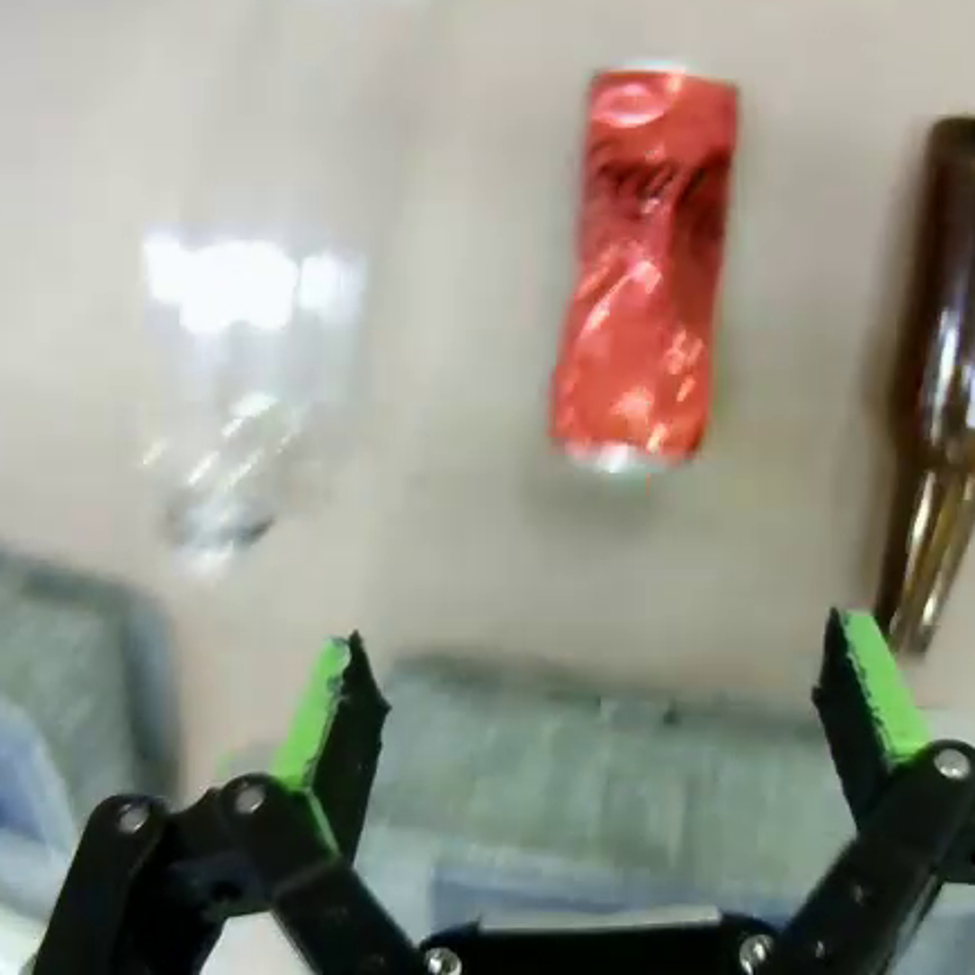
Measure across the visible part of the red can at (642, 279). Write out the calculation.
Real size ≈ 13.0 cm
Opposite edges: (624, 464), (663, 71)
Size in the image = √((663 − 624)² + (464 − 71)²) = 395 px
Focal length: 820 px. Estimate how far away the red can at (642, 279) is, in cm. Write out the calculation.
Distance = focal length × real size ÷ size in the image = 820 × 13.0 ÷ 395 = 27.0 cm
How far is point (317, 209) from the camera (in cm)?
28.4
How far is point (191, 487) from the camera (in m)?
0.321
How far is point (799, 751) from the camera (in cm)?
30.3
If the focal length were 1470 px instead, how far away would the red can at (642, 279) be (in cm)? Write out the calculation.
Distance = focal length × real size ÷ size in the image = 1470 × 13.0 ÷ 395 = 48.4 cm
